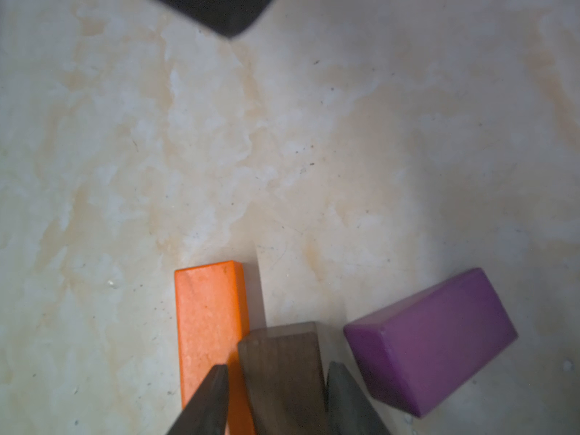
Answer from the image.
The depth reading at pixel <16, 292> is 124mm.
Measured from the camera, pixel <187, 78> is 143mm away.
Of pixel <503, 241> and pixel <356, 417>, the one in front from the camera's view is pixel <356, 417>.
